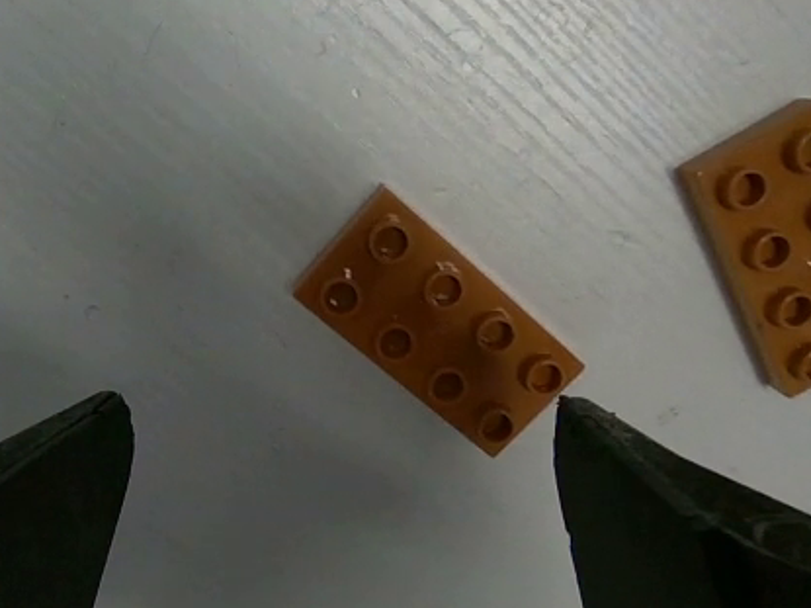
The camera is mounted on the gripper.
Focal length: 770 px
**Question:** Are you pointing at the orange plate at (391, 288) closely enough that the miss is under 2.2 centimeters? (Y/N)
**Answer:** Y

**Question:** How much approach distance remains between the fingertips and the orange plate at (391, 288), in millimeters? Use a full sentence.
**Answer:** Moving straight along its axis, the tool tip reaches the level of the orange plate at (391, 288) after 35 millimeters.

